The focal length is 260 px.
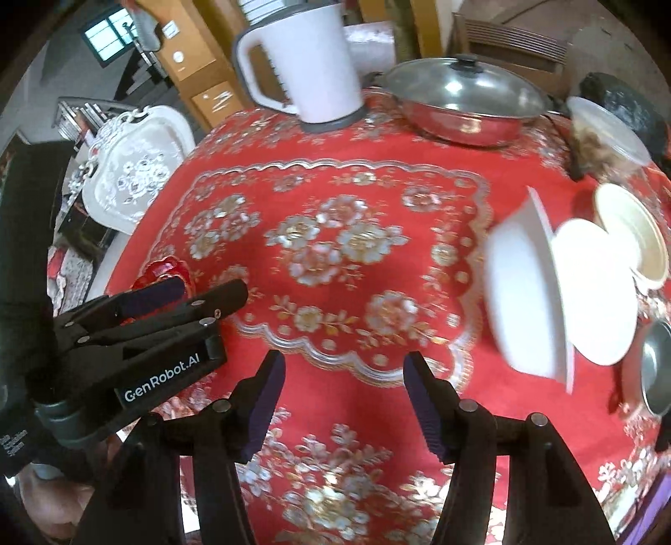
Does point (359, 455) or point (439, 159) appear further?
point (439, 159)

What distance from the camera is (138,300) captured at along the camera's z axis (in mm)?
137

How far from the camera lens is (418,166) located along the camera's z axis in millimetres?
310

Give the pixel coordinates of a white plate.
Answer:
[595, 289]

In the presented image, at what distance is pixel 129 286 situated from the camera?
1.290ft

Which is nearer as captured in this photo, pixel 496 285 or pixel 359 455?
pixel 496 285

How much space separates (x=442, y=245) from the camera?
10.01 inches

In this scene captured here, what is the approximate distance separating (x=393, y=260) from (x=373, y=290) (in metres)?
0.038

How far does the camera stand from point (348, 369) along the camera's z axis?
22.8 cm

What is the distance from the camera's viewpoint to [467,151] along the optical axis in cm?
30.2

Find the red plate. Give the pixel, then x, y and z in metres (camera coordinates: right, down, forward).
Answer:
[167,266], at (-0.250, -0.032, 0.306)

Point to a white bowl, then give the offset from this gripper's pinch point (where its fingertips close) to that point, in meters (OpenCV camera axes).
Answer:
(528, 289), offset (0.103, -0.036, -0.011)

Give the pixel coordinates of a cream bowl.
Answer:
(633, 235)

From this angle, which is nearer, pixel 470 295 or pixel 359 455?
pixel 359 455

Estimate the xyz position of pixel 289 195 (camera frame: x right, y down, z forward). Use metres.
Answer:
(-0.075, -0.133, 0.347)

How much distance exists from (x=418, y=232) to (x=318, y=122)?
29.7 centimetres

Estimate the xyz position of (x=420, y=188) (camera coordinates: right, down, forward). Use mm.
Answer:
(97, -124, 293)

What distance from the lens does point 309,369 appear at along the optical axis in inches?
9.36

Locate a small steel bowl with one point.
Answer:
(658, 365)

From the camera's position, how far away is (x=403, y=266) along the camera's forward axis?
0.841 feet

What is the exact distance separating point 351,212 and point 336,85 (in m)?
0.245
